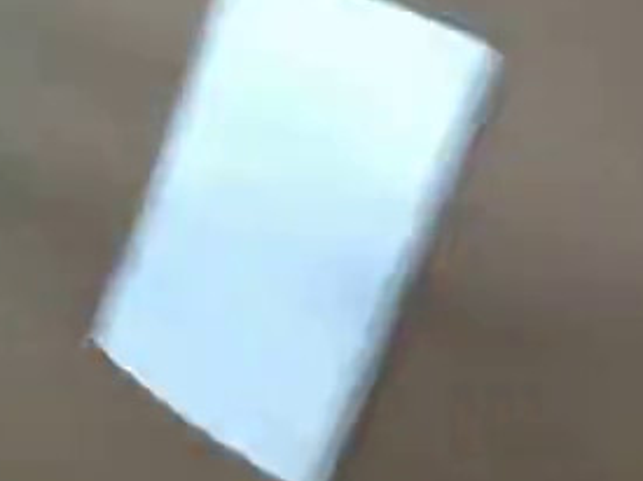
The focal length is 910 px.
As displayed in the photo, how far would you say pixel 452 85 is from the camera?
38.9cm

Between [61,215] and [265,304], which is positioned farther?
[61,215]

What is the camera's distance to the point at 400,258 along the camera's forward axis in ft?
1.306

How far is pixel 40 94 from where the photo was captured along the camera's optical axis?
0.506 meters

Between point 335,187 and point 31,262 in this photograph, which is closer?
point 335,187

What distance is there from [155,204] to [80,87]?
0.076 metres

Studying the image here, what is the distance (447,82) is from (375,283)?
9.3cm

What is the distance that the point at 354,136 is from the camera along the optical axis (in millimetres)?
413

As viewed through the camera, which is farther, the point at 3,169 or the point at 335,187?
the point at 3,169

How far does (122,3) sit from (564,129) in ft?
0.782

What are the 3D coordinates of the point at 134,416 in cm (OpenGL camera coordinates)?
(-9.2, -8.9, -47.1)

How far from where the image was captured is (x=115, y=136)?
0.481m

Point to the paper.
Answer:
(302, 215)

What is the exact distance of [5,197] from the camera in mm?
515

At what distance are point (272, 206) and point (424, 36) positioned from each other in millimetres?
105

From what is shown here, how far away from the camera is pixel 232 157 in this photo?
44.5cm

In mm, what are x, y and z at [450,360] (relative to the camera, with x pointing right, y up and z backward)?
(55, -51, -382)

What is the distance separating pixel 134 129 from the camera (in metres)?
0.475
